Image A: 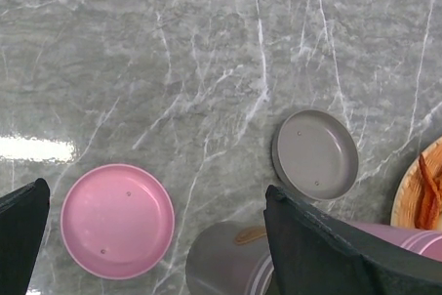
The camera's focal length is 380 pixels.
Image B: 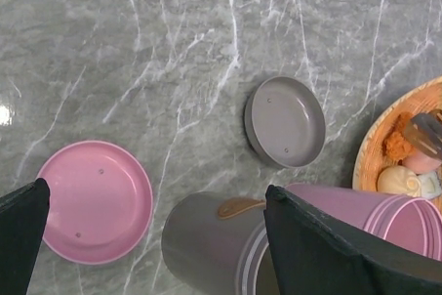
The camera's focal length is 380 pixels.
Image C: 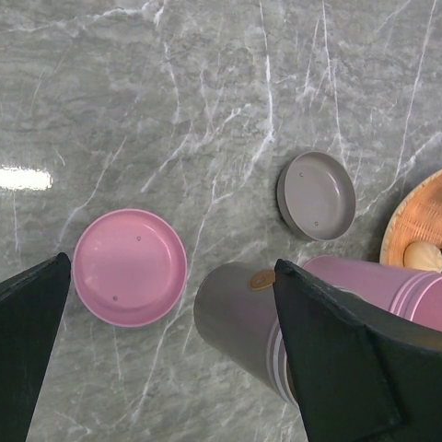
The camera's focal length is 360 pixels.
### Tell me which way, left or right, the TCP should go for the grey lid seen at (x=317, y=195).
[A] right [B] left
A

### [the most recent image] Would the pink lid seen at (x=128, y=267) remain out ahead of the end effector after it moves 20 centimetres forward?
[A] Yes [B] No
B

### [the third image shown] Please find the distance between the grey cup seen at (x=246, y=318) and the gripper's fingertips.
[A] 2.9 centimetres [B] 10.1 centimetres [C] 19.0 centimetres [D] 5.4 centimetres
C

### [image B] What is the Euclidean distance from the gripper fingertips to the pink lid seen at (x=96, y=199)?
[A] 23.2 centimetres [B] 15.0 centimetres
A

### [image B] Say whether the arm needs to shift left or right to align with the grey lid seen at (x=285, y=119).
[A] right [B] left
A

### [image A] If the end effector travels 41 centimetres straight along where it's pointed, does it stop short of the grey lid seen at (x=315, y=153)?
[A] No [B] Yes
A

